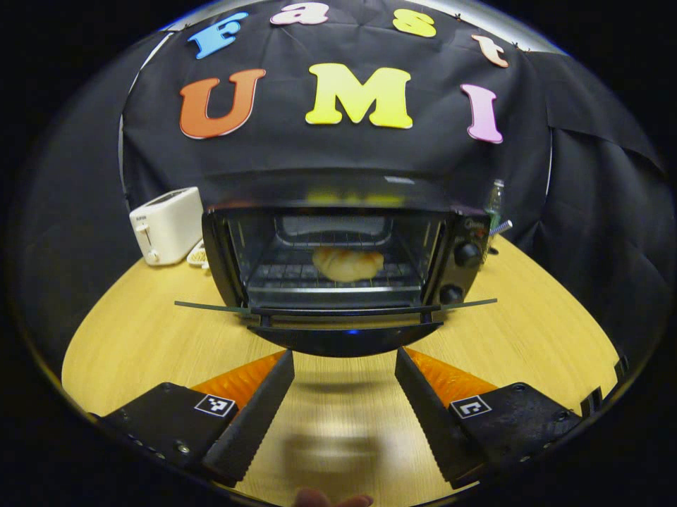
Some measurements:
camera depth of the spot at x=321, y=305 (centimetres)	28.2
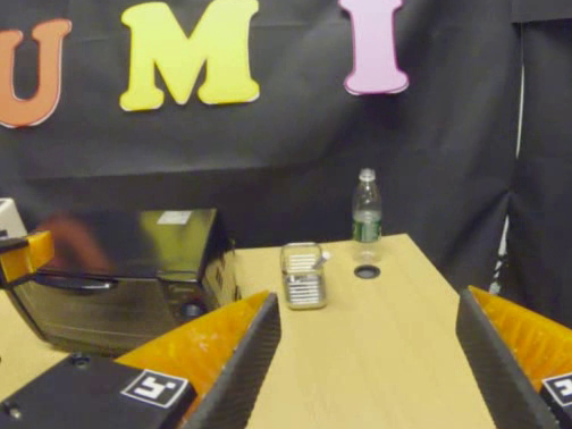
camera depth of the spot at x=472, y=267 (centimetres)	111.0
